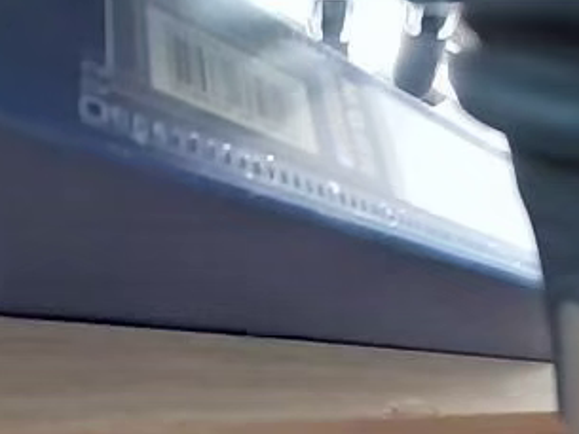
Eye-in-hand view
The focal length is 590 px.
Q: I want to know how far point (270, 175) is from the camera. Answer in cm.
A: approximately 7.2 centimetres
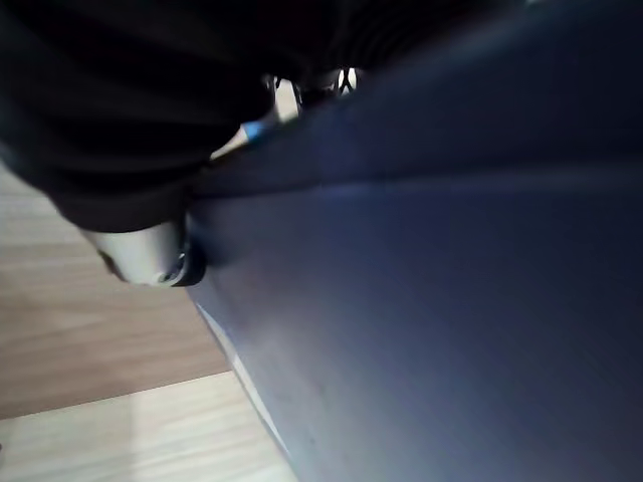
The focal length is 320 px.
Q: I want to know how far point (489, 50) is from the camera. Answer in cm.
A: approximately 3.1 centimetres
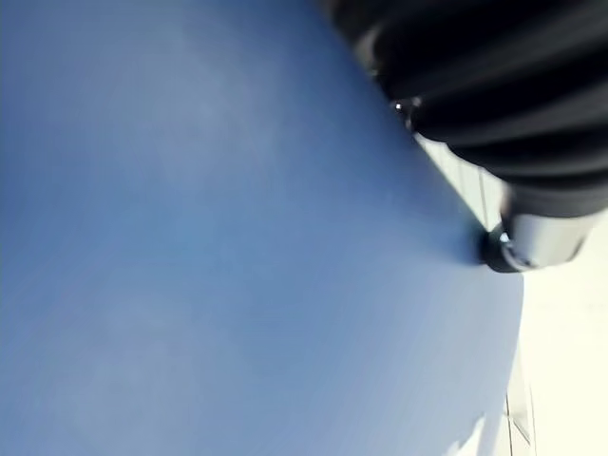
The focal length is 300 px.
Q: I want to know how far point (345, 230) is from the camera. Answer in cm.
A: approximately 6.1 centimetres
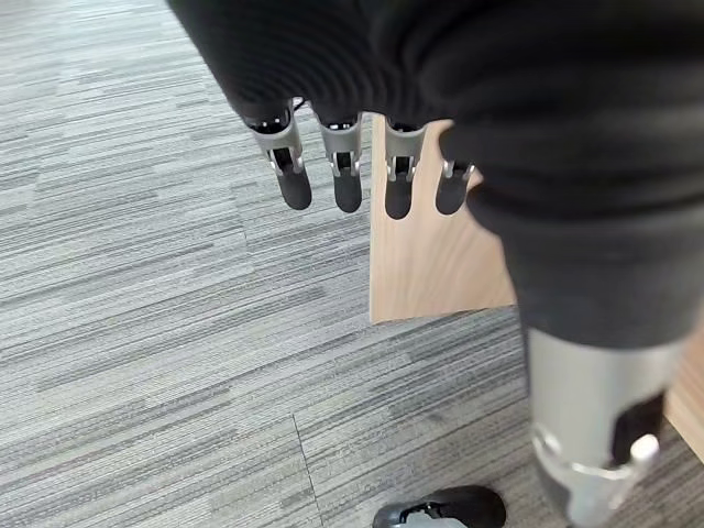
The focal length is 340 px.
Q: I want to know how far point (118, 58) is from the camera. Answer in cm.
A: approximately 103.3 centimetres
